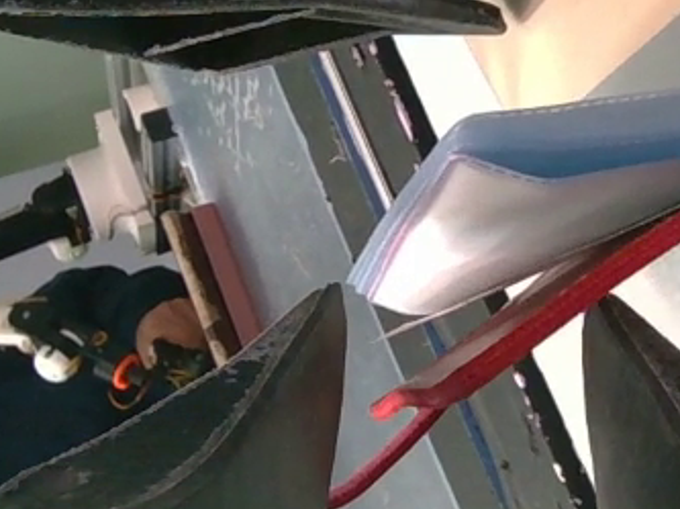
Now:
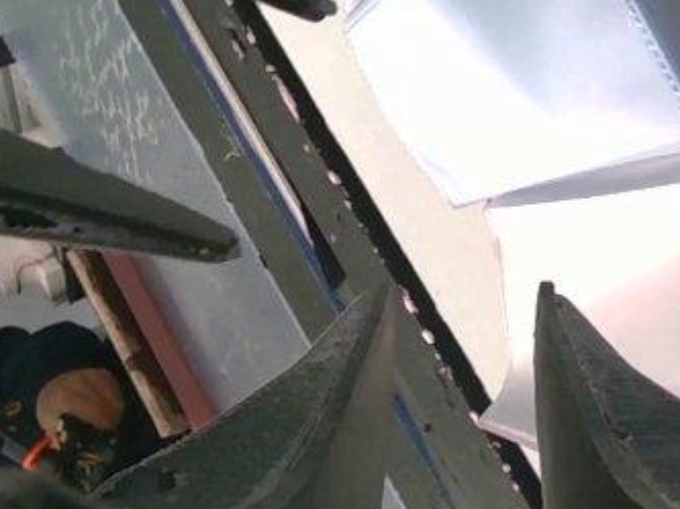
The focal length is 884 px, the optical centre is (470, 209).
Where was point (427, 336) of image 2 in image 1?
[519, 379]
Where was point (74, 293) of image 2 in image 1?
[162, 246]
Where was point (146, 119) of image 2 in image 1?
[253, 103]
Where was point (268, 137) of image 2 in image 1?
[376, 148]
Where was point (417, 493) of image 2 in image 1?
out of view
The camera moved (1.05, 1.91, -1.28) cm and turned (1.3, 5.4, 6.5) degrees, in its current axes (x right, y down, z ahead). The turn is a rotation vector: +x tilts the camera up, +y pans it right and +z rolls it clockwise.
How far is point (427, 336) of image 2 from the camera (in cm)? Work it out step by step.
Match in image 1: (519, 379)
Lens distortion: small
Corrected for the turn = (519, 379) rotated by (-1.3, -5.4, -6.5) degrees = (456, 398)
Parallax in y = 398 − 336 = 62 px
Pixels from centre = 398 − 209 = 189 px
Depth = (focal length × move down − pixels from centre × move ahead) ÷ parallax = (884 × 1.91 − 189 × (-1.28)) ÷ 62 = (1688.44 − (-241.92)) ÷ 62 = 1930.36 ÷ 62 = 31.1 cm
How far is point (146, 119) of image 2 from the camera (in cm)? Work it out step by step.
Match in image 1: (253, 103)
Lens distortion: small
Corrected for the turn = (253, 103) rotated by (-1.3, -5.4, -6.5) degrees = (153, 151)
Parallax in y = 151 − 119 = 32 px
Pixels from centre = 151 − 209 = -58 px
Depth = (focal length × move down − pixels from centre × move ahead) ÷ parallax = (884 × 1.91 − (-58) × (-1.28)) ÷ 32 = (1688.44 − 74.24) ÷ 32 = 1614.2 ÷ 32 = 50.4 cm
